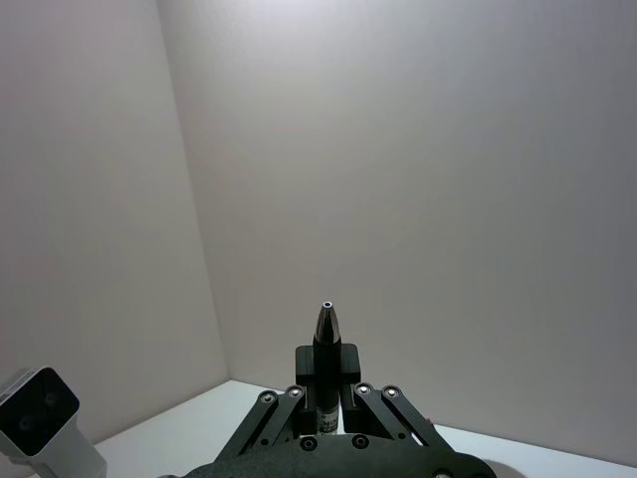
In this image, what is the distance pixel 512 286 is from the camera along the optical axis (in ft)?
1.617

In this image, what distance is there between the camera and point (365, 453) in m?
0.092

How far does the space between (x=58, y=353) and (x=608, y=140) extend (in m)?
0.830

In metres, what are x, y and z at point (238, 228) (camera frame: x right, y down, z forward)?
(-0.164, -0.023, 0.827)

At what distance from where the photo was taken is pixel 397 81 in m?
0.542

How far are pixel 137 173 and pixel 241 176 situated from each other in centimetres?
19.9

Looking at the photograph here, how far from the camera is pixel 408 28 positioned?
1.696 feet

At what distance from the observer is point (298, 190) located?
69.4 cm

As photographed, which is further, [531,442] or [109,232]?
[109,232]

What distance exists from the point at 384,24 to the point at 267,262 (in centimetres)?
46.5

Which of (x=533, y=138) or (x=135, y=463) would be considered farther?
(x=135, y=463)

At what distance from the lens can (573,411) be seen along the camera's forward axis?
47.0 centimetres

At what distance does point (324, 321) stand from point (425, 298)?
0.471 meters

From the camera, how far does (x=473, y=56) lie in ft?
1.552

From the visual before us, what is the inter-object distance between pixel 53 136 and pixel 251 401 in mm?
596

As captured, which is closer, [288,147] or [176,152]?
[288,147]

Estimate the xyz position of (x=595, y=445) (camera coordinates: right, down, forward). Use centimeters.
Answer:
(33.1, 24.5, 46.1)

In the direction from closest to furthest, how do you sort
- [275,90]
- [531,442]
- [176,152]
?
[531,442], [275,90], [176,152]

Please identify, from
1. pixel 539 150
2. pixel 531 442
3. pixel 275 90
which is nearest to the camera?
pixel 539 150

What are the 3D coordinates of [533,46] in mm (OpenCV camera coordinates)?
(242, -214, 430)

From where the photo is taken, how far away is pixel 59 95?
665 millimetres

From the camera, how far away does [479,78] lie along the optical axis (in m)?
0.474

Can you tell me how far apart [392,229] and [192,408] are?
53.9 centimetres
